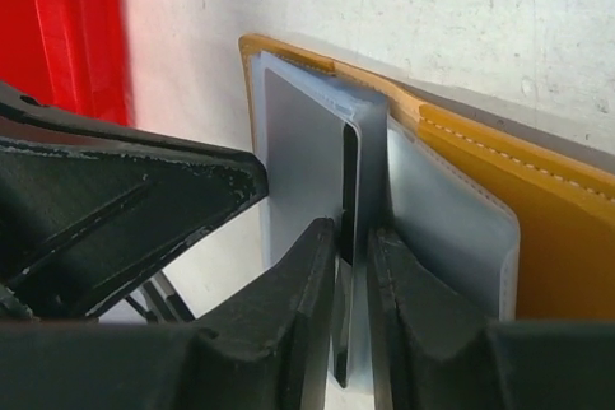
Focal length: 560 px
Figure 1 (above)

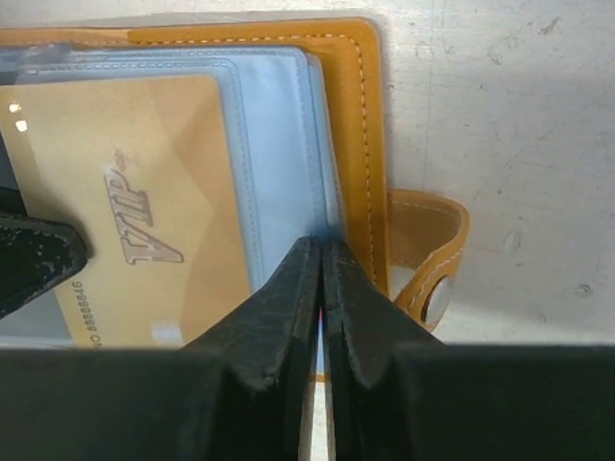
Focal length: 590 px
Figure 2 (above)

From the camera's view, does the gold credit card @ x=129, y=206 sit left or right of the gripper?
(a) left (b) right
(a) left
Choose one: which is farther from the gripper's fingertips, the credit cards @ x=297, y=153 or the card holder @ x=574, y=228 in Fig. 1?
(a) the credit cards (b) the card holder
(b) the card holder
